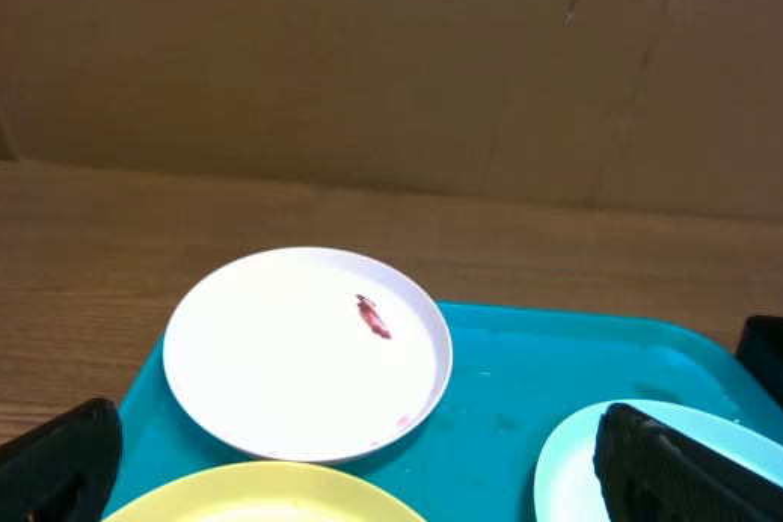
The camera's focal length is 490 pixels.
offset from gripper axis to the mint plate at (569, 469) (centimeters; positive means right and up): (12, -16)
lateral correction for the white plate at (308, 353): left
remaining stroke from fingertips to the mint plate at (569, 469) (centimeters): 12
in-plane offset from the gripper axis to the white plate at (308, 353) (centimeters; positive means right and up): (-4, -14)
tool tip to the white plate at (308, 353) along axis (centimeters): 20
